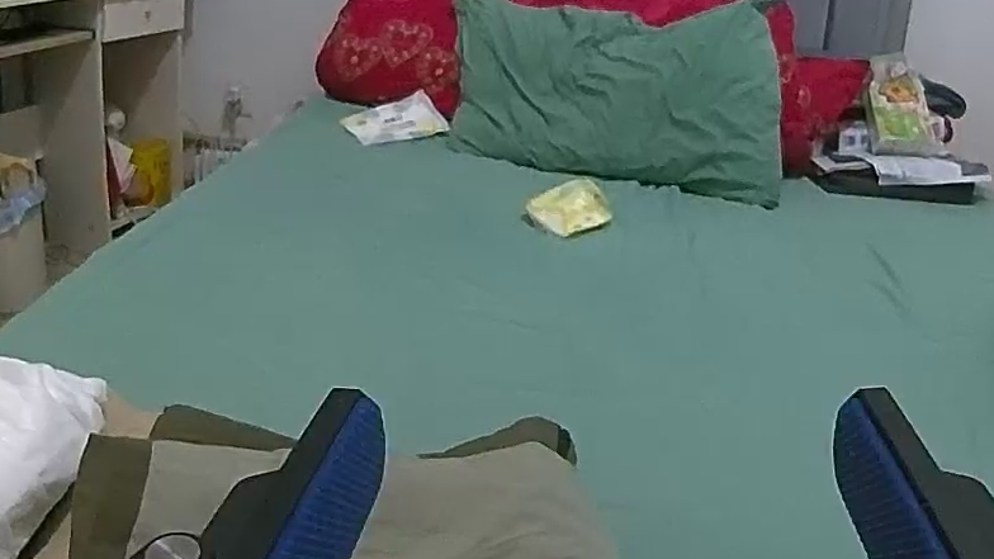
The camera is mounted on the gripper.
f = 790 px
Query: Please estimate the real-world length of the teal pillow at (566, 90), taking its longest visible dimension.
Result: It comes to about 60.5 cm.
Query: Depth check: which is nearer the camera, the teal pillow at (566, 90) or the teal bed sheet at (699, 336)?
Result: The teal bed sheet is nearer.
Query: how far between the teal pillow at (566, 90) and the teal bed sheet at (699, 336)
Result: I'd say 68.6 cm.
